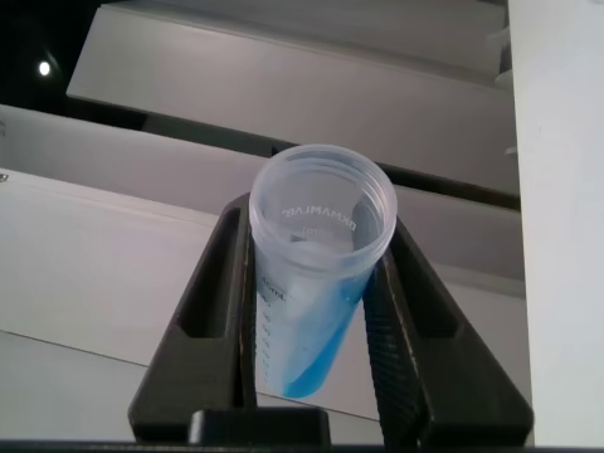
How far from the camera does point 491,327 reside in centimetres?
90.7

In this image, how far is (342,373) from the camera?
0.96 meters

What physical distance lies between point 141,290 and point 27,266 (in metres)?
0.30

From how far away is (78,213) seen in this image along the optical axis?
87.7 centimetres

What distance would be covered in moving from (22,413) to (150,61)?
4.102 feet

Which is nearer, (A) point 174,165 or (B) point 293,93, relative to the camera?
(A) point 174,165

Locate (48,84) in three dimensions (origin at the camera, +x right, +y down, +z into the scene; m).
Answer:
(-1.458, -0.815, 2.201)

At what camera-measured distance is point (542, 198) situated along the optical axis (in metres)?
0.34

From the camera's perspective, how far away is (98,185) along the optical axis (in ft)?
3.77

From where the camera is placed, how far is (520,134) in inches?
15.78

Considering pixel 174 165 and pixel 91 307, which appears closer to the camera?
pixel 91 307

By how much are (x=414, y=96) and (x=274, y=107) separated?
0.54 m

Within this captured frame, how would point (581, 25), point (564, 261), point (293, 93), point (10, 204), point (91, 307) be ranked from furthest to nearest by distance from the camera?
1. point (293, 93)
2. point (91, 307)
3. point (10, 204)
4. point (581, 25)
5. point (564, 261)

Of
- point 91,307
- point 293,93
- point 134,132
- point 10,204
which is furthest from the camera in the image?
point 293,93

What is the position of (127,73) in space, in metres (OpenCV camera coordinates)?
(-0.672, -0.590, 1.507)

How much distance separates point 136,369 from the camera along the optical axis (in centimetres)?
102.3

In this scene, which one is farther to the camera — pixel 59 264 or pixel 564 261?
pixel 59 264

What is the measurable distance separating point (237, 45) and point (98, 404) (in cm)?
130.1

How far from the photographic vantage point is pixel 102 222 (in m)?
0.88

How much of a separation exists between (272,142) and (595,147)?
4.333ft

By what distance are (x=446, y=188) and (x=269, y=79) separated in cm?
80.0

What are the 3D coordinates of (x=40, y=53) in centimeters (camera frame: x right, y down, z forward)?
(-150.0, -99.6, 219.3)

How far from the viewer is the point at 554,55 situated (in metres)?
0.38
